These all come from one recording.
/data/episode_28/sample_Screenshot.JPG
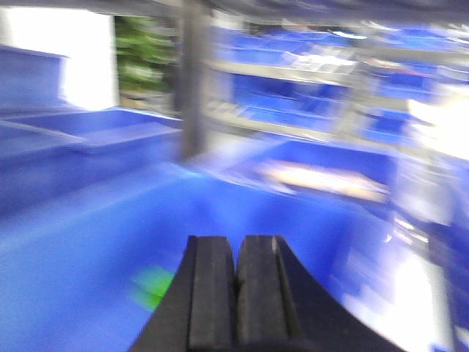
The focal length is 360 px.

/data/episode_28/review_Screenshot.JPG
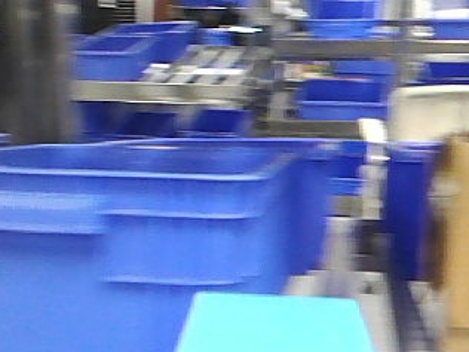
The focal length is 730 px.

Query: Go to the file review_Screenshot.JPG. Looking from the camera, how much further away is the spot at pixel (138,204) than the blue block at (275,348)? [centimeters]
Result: The offset in depth of the spot at pixel (138,204) relative to the blue block at (275,348) is 41.5cm.
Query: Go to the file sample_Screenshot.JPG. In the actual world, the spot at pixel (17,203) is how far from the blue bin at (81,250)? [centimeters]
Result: The distance separating the spot at pixel (17,203) and the blue bin at (81,250) is roughly 18.6cm.
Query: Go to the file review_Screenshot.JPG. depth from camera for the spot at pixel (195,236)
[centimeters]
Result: Along the camera's viewing axis, the spot at pixel (195,236) is 52.5cm out.
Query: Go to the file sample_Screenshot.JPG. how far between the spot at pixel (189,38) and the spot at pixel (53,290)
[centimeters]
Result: The Euclidean distance from the spot at pixel (189,38) to the spot at pixel (53,290) measures 61.3cm.
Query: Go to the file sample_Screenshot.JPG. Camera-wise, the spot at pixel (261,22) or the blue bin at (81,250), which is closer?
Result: Comparing how far the spot at pixel (261,22) and the blue bin at (81,250) are from the camera, the nearer is the blue bin at (81,250).
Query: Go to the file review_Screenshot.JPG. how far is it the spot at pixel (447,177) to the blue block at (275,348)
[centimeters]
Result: The straight-line distance between the spot at pixel (447,177) and the blue block at (275,348) is 50.7cm.
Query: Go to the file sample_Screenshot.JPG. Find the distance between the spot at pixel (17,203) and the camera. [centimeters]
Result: The picture puts the spot at pixel (17,203) at a depth of 52.6cm.
